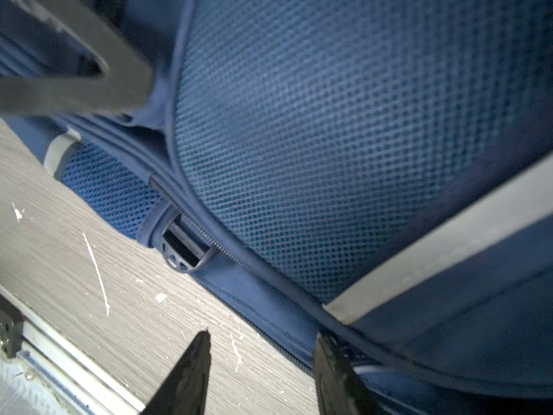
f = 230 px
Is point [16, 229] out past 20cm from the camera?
yes
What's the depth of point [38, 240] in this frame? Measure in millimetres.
241
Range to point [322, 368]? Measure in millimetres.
87
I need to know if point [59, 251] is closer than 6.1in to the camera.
no
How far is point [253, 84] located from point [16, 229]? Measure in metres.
0.347
